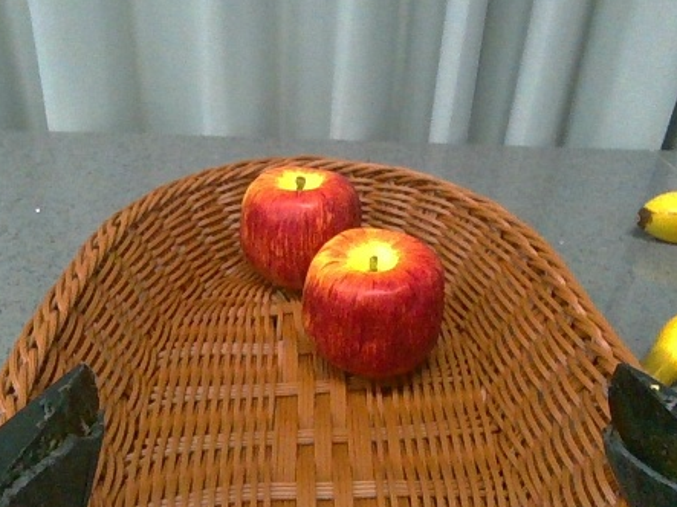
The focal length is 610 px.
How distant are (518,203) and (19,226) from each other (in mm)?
407

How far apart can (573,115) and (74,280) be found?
57.9 centimetres

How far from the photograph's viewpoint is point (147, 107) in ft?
2.15

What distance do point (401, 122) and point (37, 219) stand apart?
390 mm

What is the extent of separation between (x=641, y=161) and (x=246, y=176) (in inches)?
17.48

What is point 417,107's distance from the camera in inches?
25.96

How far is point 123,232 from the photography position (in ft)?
1.05

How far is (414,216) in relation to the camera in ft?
1.29

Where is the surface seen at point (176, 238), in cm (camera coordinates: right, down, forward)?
(-9.7, -0.9, 35.9)

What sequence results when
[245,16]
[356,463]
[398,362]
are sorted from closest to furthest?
[356,463] < [398,362] < [245,16]

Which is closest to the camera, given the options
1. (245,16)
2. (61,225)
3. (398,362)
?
(398,362)

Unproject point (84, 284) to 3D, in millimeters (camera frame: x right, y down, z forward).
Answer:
(-119, 15, 277)

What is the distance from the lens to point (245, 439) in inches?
10.78

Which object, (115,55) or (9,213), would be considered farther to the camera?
(115,55)

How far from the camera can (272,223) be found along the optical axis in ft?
1.08

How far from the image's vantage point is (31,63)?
623mm

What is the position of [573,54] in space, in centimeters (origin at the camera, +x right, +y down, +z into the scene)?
(23.7, -20.2, 63.2)

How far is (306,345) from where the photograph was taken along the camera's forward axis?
33.1cm

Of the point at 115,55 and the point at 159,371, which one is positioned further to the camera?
the point at 115,55

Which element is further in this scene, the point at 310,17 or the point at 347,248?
the point at 310,17

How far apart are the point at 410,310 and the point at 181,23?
44.3 centimetres

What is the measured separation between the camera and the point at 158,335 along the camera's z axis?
0.32m

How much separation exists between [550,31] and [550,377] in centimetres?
44.6
